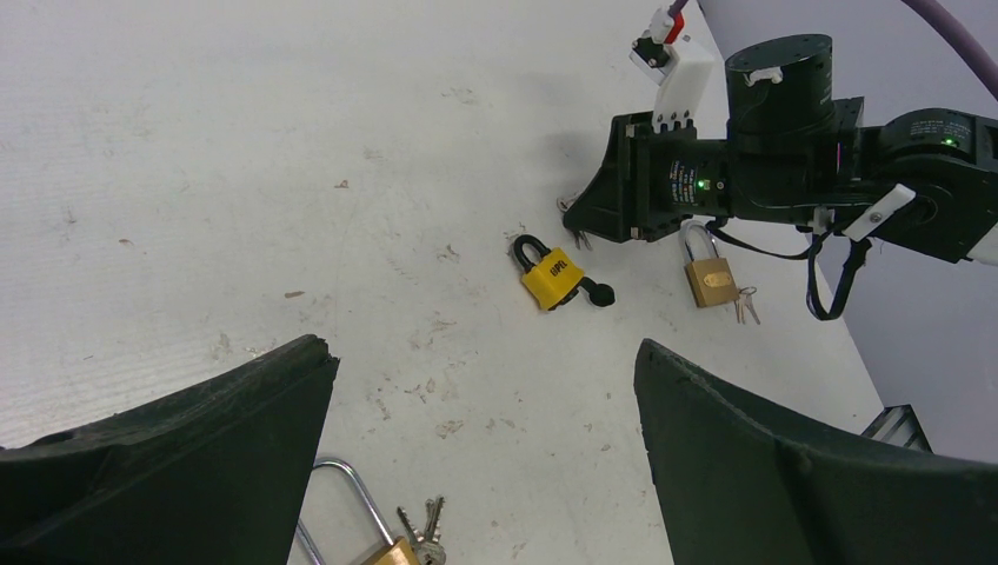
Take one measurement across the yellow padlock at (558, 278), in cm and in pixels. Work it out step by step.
Actual size ≈ 4.6 cm
Endpoints: (539, 304), (571, 262)
Apparent size = √((571 - 539)² + (304 - 262)²) = 53 px
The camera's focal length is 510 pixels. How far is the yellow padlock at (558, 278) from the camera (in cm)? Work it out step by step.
Depth = focal length × actual size / apparent size = 510 × 4.6 / 53 = 44.3 cm
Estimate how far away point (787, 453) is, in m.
0.070
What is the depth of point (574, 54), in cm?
57.5
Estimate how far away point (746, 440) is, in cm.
7.9
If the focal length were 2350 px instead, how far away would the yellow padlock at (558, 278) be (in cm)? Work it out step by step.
Depth = focal length × actual size / apparent size = 2350 × 4.6 / 53 = 204.0 cm
